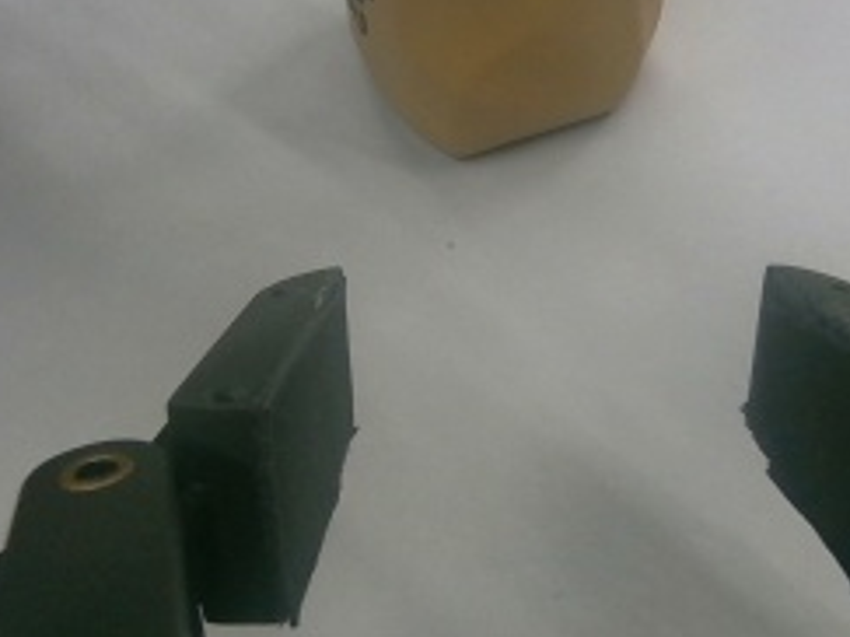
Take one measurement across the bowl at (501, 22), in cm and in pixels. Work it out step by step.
Physical span ≈ 6.6 cm
Edge pixels: (355, 33), (652, 33)
Span in the image = 652 - 355 = 297 px
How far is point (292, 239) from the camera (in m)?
0.17
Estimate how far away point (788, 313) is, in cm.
9.3
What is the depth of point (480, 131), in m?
0.17
